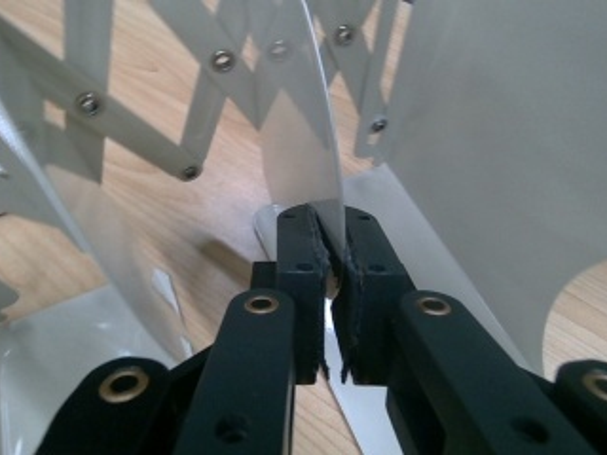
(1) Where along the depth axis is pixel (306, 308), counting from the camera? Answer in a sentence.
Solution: The depth of pixel (306, 308) is 0.081 metres.
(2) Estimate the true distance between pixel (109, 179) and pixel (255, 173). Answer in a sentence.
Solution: A string stretched from pixel (109, 179) to pixel (255, 173) would measure 0.086 metres.
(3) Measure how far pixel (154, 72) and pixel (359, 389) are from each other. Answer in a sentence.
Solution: In the real scene, pixel (154, 72) and pixel (359, 389) are separated by 0.244 metres, point to point.
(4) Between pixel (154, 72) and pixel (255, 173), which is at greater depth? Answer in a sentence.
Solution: Ranking pixel (154, 72) and pixel (255, 173) by depth, the farther comes out as pixel (154, 72).
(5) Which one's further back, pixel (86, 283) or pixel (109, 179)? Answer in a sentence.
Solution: Checking pixel (86, 283) against pixel (109, 179), the farther from the camera turns out to be pixel (109, 179).
